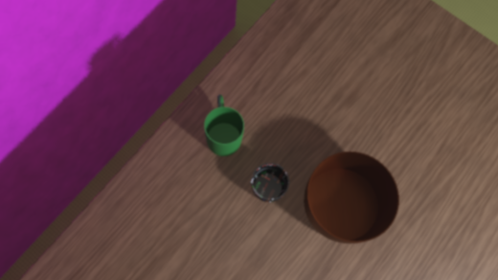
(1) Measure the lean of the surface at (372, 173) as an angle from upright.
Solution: 7°
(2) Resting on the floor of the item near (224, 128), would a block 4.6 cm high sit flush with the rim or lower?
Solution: Yes
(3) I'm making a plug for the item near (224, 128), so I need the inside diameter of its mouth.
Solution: 6.8 cm
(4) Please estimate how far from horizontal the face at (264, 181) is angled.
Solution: 0°
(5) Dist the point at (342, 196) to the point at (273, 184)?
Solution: 13.2 cm
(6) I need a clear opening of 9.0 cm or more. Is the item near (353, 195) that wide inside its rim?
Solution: Yes
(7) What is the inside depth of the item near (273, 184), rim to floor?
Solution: 5.1 cm
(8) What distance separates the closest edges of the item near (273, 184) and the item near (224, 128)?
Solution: 5.7 cm
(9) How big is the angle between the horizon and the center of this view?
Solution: 72°
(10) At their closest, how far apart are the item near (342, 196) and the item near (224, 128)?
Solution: 14.1 cm
